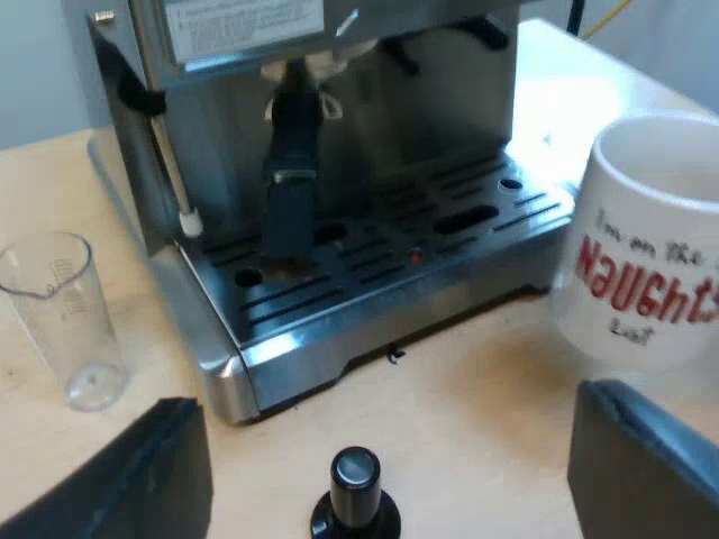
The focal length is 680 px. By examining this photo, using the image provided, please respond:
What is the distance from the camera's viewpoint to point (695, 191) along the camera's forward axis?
328 mm

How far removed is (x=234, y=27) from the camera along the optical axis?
288 millimetres

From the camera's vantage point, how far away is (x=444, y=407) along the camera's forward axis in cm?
44.3

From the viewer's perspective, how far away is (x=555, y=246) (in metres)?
0.490

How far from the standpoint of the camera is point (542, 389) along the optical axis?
0.456m

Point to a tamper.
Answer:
(355, 494)

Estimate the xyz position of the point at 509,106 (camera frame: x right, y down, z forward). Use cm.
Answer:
(11.5, -14.8, 56.1)

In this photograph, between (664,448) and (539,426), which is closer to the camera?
(664,448)

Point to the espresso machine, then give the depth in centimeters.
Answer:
[449, 124], 53.8 centimeters

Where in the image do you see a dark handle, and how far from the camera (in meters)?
[292, 168], 0.294 meters

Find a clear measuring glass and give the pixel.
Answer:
(62,314)

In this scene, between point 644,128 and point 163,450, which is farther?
point 644,128

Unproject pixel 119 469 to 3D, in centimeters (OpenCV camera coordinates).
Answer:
(-3.3, 2.4, 9.0)

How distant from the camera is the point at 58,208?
581mm

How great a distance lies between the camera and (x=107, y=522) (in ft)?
0.262

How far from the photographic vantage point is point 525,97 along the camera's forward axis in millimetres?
744

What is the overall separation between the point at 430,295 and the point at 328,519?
0.515 feet

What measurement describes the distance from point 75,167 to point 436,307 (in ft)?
1.226

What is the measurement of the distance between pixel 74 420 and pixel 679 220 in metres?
0.360

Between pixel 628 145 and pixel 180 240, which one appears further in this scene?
pixel 180 240

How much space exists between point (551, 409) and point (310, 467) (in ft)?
0.525
